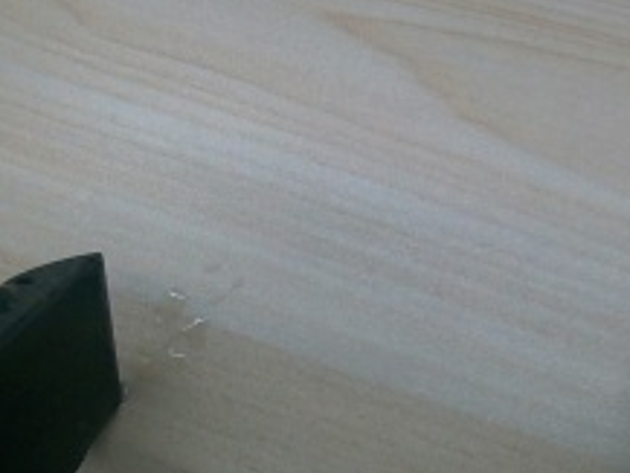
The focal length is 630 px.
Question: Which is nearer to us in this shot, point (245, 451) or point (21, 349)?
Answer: Point (21, 349)

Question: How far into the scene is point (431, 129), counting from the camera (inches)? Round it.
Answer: 5 inches

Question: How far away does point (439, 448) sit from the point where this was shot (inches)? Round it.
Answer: 4 inches

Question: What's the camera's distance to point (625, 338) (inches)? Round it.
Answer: 4 inches

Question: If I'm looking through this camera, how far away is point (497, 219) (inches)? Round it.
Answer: 4 inches

